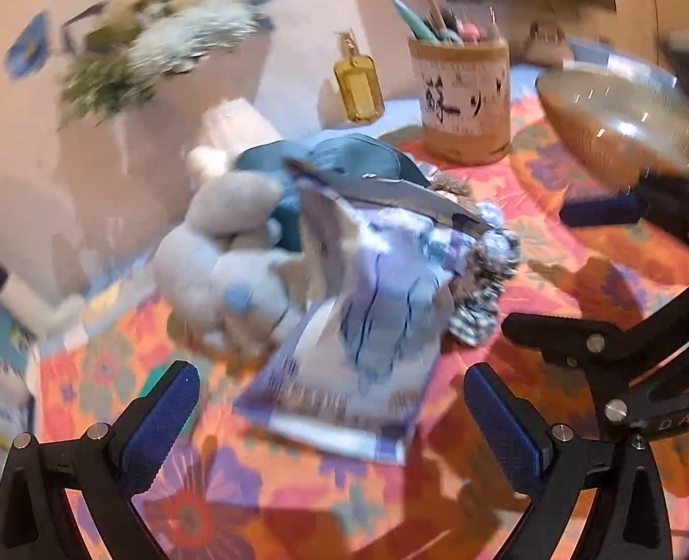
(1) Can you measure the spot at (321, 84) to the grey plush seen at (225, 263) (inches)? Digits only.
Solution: 13.6
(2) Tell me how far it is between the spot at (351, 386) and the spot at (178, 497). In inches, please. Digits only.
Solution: 5.6
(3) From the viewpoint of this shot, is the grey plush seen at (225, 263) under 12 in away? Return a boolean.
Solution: true
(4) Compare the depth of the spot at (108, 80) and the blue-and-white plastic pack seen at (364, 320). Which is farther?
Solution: spot at (108, 80)
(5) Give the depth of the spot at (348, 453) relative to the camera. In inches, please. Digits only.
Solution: 5.8
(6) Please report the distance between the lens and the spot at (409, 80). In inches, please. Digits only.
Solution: 17.6
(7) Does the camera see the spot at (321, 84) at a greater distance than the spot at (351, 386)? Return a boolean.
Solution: true
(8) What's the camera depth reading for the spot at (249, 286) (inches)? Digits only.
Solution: 6.2
